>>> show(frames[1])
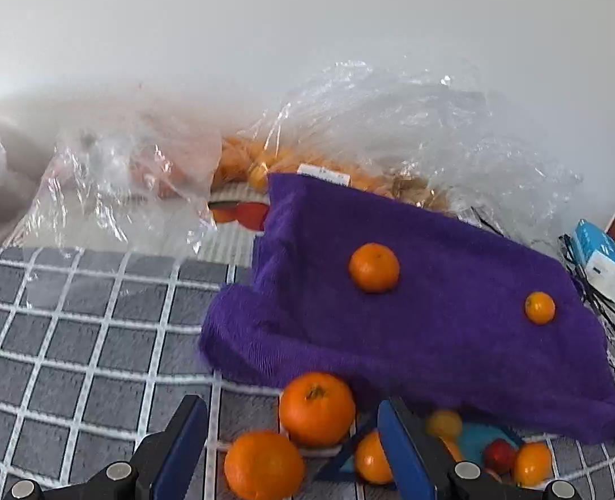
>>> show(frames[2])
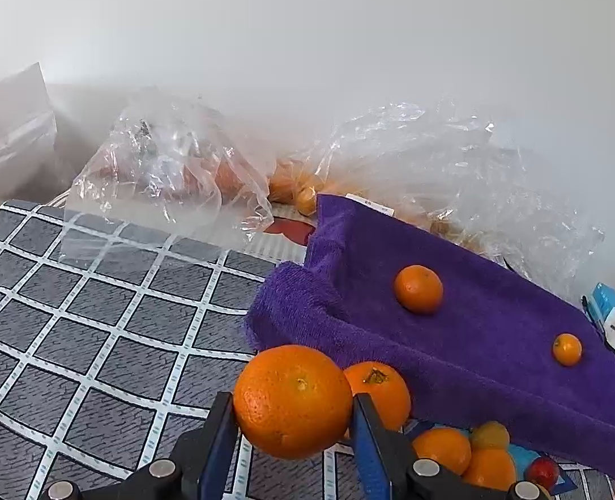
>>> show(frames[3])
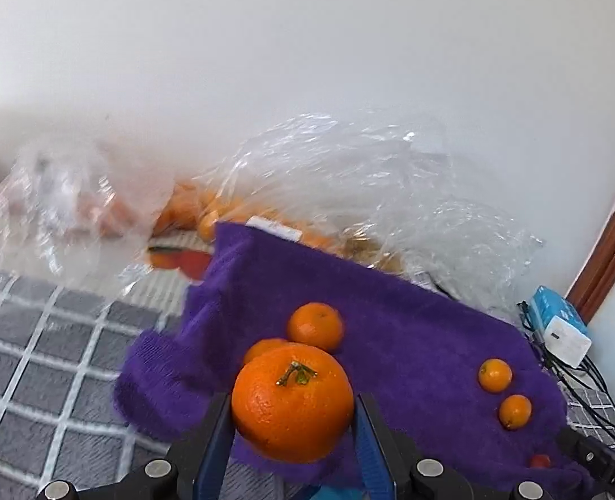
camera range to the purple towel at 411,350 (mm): 301
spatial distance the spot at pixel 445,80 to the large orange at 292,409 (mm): 457
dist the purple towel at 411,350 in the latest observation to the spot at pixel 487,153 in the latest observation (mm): 325
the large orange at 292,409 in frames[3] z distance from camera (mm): 92
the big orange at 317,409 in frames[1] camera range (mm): 162
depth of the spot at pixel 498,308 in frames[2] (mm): 327
